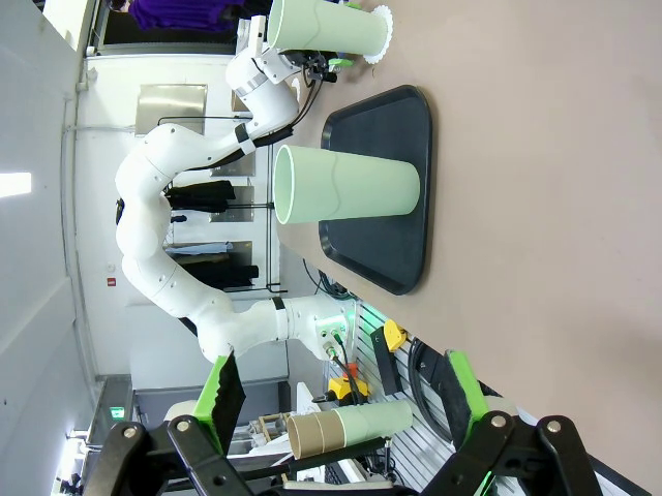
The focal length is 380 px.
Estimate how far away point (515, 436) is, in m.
0.092
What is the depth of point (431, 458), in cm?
65.4
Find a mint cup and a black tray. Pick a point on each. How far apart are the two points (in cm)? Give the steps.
Mint cup: at (321, 185), depth ≈ 37.4 cm
Black tray: at (389, 124), depth ≈ 48.3 cm
Difference across the image ≈ 13.8 cm
Depth difference = 48.3 - 37.4 = 10.9 cm
Distance = √(difference across the image² + depth difference²) = √(13.8² + 10.9²) = 17.6 cm
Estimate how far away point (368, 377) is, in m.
0.895
